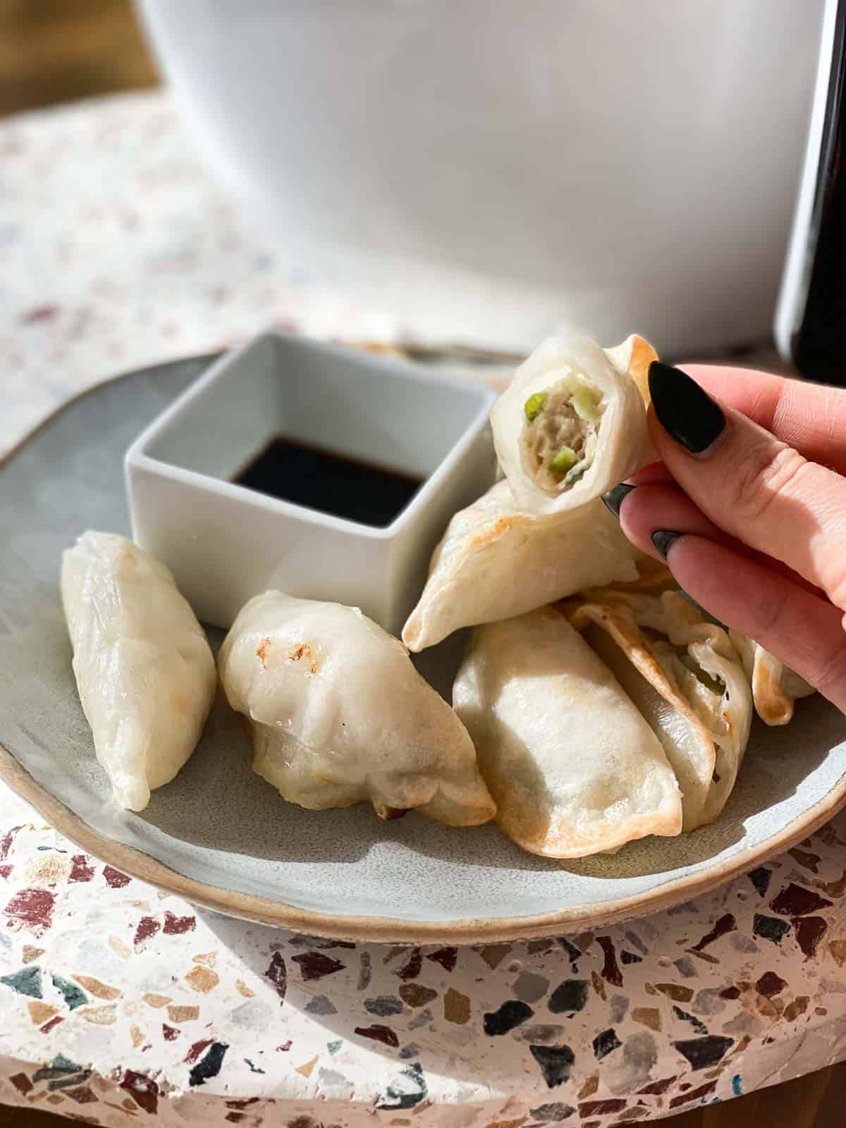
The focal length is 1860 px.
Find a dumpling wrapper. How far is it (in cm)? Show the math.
Location: (135, 663)
Endpoints: (108, 533), (161, 785)
Apparent size = √((161 - 108)² + (785 - 533)²) = 258 px
Real size ≈ 6.0 cm
Distance = focal length · real size / apparent size = 1860 · 6.0 / 258 = 43.3 cm
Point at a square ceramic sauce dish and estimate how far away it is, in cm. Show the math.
Location: (308, 476)
Endpoints: (132, 510), (491, 443)
Apparent size = √((491 - 132)² + (510 - 443)²) = 365 px
Real size ≈ 9.7 cm
Distance = focal length · real size / apparent size = 1860 · 9.7 / 365 = 49.4 cm
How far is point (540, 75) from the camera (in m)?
0.50
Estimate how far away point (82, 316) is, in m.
0.68
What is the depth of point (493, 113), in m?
0.51
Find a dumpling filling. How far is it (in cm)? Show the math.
Location: (561, 432)
Endpoints: (545, 492), (578, 372)
Apparent size = √((578 - 545)² + (492 - 372)²) = 124 px
Real size ≈ 2.7 cm
Distance = focal length · real size / apparent size = 1860 · 2.7 / 124 = 40.5 cm
